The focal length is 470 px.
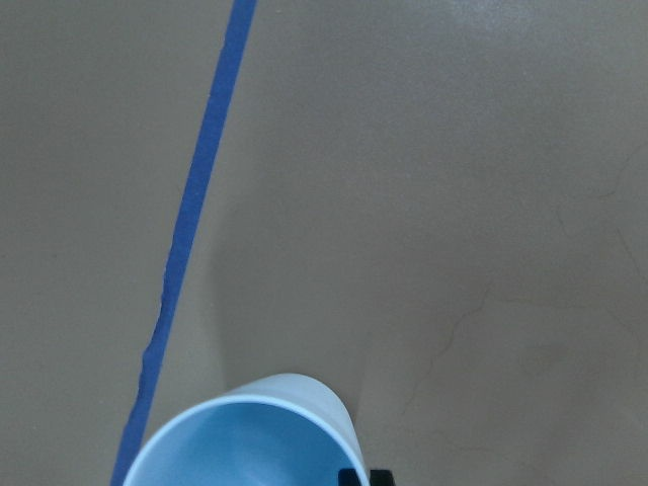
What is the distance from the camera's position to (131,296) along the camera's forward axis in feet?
0.712

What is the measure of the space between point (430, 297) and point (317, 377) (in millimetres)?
63

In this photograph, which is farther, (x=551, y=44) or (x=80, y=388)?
(x=80, y=388)

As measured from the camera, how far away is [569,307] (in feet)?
0.662

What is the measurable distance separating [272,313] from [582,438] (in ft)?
0.487

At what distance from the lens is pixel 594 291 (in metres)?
0.201

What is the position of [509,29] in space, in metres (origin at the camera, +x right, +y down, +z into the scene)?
(0.077, -0.088, 0.195)

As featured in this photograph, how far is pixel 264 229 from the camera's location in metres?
0.210

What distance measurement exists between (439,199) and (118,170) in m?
0.145

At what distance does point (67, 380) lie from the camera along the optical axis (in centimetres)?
22.3

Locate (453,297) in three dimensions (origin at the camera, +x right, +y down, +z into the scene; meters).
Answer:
(0.057, 0.025, 0.205)

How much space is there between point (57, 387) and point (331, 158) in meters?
0.170

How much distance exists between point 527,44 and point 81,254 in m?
0.218

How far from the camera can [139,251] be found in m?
0.215

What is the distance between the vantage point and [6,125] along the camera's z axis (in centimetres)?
21.5

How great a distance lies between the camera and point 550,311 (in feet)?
0.665

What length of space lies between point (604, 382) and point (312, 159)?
16.1cm

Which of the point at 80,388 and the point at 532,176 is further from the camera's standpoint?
the point at 80,388

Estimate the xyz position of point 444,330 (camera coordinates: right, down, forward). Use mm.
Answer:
(53, 40, 207)

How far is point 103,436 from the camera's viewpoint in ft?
0.735
